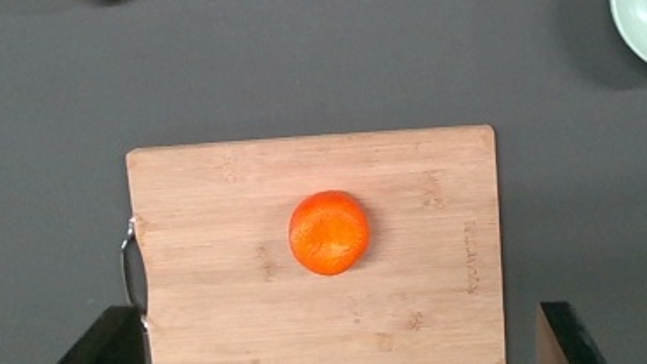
Input: Which is narrower when measured in real life, the cutting board at (239,319) or the orange at (329,225)?
Output: orange
Input: To drag the cutting board at (239,319) across to the orange at (329,225), does it go up or down in the image?
Output: up
